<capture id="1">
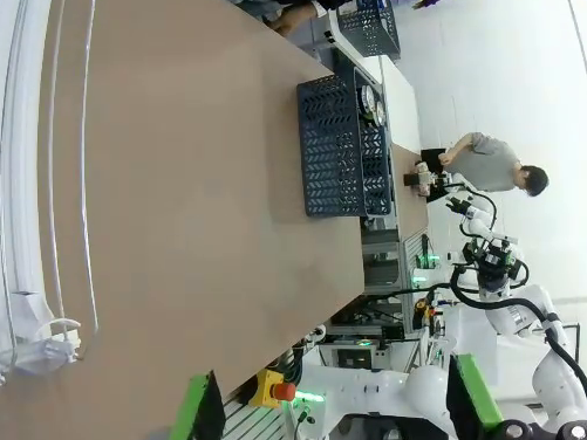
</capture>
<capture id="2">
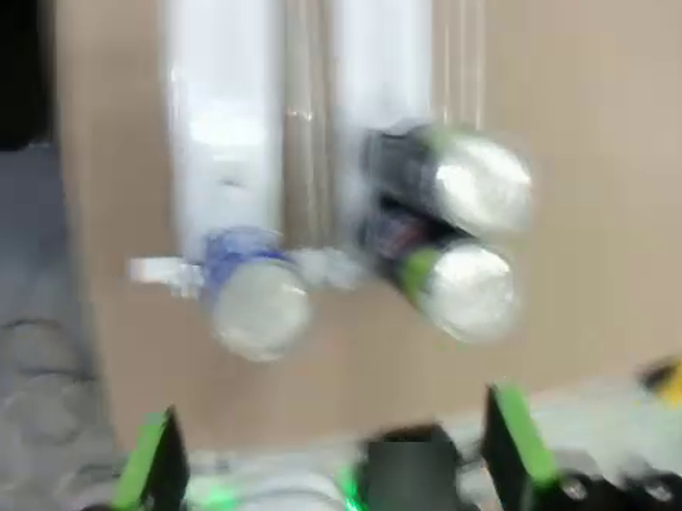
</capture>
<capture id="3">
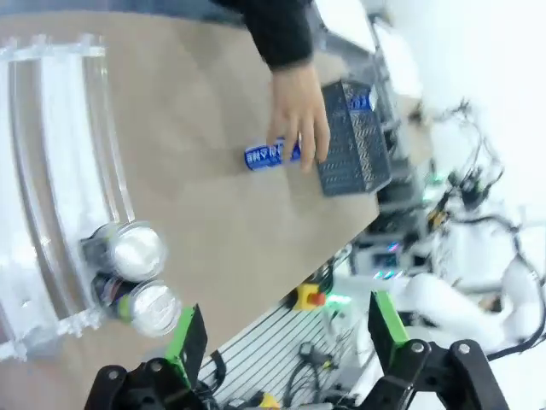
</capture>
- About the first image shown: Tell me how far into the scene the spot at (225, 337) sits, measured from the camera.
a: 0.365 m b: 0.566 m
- b
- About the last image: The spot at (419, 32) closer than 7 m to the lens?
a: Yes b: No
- a
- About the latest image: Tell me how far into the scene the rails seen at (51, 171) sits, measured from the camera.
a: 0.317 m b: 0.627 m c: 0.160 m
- a
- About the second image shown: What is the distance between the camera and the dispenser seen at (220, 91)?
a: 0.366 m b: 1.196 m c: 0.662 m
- a
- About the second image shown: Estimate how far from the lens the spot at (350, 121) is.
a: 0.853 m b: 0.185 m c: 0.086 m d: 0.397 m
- d
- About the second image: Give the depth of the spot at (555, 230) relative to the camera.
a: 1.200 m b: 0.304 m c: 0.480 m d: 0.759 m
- c
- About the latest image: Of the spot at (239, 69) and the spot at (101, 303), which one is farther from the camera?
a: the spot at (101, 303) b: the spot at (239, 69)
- b
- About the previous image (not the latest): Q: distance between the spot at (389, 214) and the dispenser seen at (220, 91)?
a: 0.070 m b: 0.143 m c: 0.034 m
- b
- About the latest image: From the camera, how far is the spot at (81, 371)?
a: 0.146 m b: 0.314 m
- b
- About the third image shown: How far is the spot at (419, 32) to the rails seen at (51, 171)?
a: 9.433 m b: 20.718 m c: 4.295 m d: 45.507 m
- c
